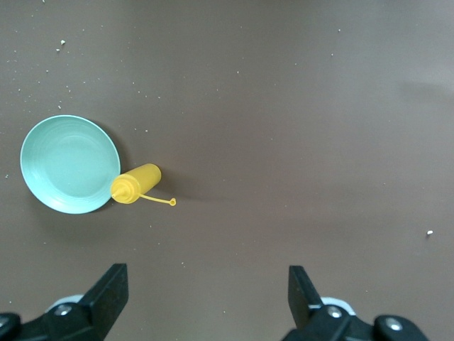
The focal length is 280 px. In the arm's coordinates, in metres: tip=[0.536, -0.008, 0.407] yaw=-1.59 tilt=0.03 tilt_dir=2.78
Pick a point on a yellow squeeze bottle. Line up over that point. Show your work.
Yellow squeeze bottle: pixel (130, 186)
Where the gripper would land: (223, 172)
Error right in the image ≈ -0.140 m
Error up in the image ≈ 0.002 m
Image right, in the arm's axes = (cos(yaw), sin(yaw)) = (cos(-1.59), sin(-1.59)) = (-0.019, -1.000)
Image up, in the arm's axes = (-sin(yaw), cos(yaw)) = (1.000, -0.019)
Move = error right · image right + error up · image up = -0.140 · (-0.019, -1.000) + 0.002 · (1.000, -0.019) = (0.005, 0.140) m
Target = tip + move = (0.536, -0.008) + (0.005, 0.140) = (0.541, 0.132) m
Distance to move = √(0.005² + 0.140²) = 0.140 m
Lined up to begin with (within 0.02 m)? 0.140 ≥ 0.02, so no
